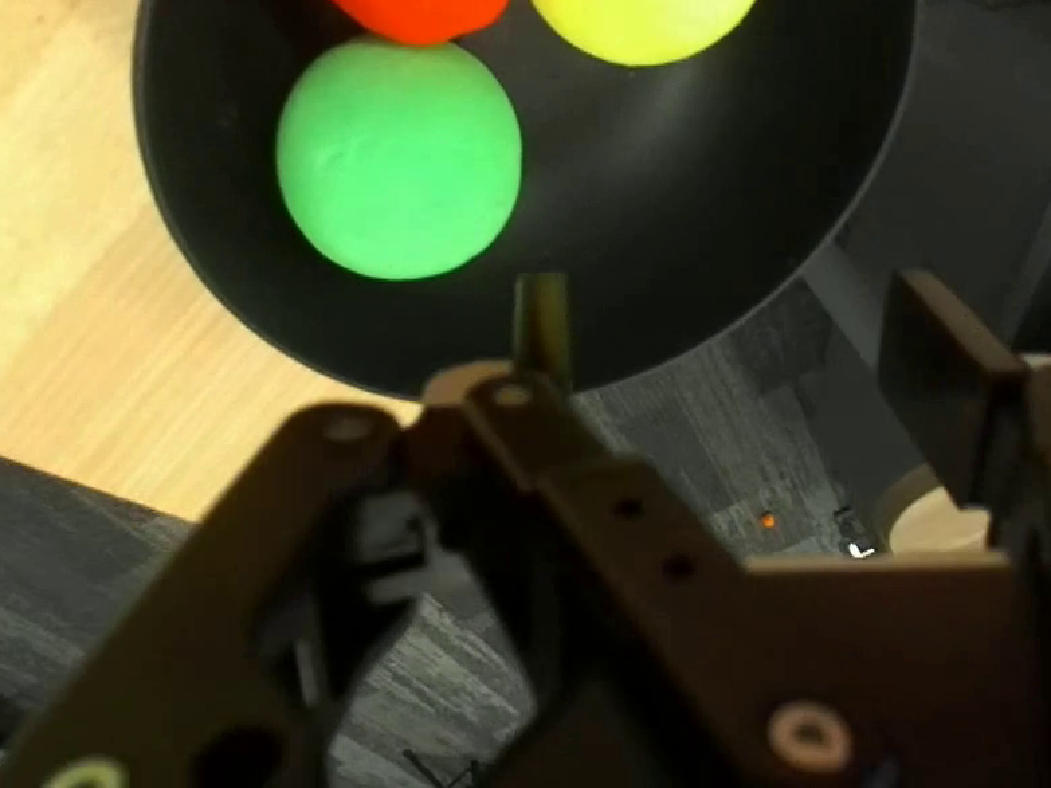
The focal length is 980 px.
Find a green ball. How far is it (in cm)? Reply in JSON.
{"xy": [399, 132], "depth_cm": 21.3}
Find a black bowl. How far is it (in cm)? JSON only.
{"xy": [697, 161], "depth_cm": 27.6}
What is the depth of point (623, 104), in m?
0.279
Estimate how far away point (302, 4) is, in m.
0.234
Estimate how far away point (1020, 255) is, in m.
1.127
